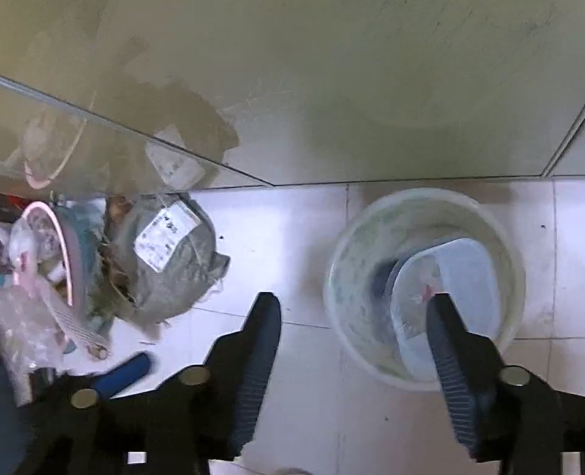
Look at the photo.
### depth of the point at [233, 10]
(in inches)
5.0 in

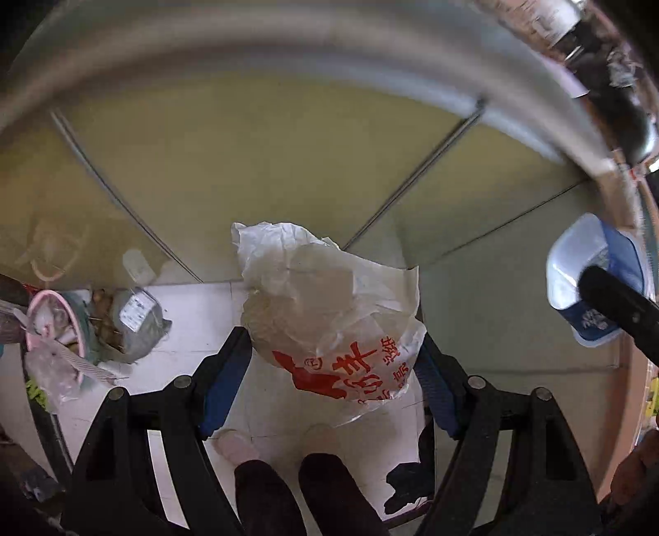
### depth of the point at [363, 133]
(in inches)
7.8 in

